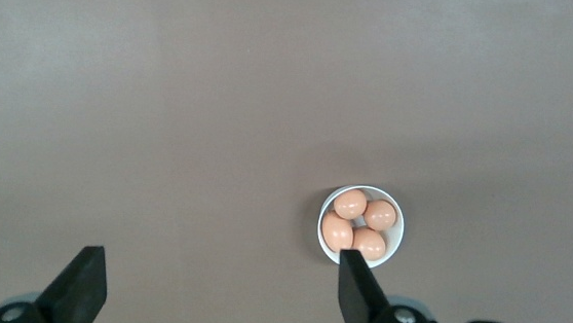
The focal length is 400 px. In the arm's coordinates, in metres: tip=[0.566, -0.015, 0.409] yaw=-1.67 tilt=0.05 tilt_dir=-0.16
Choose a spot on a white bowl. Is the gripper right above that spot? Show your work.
White bowl: at (391, 235)
Spot straight below the gripper: (241, 134)
Error right in the picture ≈ 0.206 m
Error up in the picture ≈ -0.138 m
Picture right, in the arm's axes = (cos(yaw), sin(yaw)) = (cos(-1.67), sin(-1.67)) = (-0.099, -0.995)
Picture up, in the arm's axes = (-sin(yaw), cos(yaw)) = (0.995, -0.099)
Move = error right × picture right + error up × picture up = 0.206 × (-0.099, -0.995) + (-0.138) × (0.995, -0.099) = (-0.158, -0.191) m
Goal = tip + move = (0.566, -0.015) + (-0.158, -0.191) = (0.408, -0.206) m
Length of the move = √((-0.158)² + (-0.191)²) = 0.248 m
Lined up (within 0.02 m)? 0.248 ≥ 0.02, so no
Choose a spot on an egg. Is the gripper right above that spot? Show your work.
Egg: at (350, 203)
Spot straight below the gripper: (241, 134)
Error right in the picture ≈ 0.147 m
Error up in the picture ≈ -0.090 m
Picture right, in the arm's axes = (cos(yaw), sin(yaw)) = (cos(-1.67), sin(-1.67)) = (-0.099, -0.995)
Picture up, in the arm's axes = (-sin(yaw), cos(yaw)) = (0.995, -0.099)
Move = error right × picture right + error up × picture up = 0.147 × (-0.099, -0.995) + (-0.090) × (0.995, -0.099) = (-0.104, -0.137) m
Goal = tip + move = (0.566, -0.015) + (-0.104, -0.137) = (0.462, -0.152) m
Length of the move = √((-0.104)² + (-0.137)²) = 0.172 m
Lined up (within 0.02 m)? 0.172 ≥ 0.02, so no
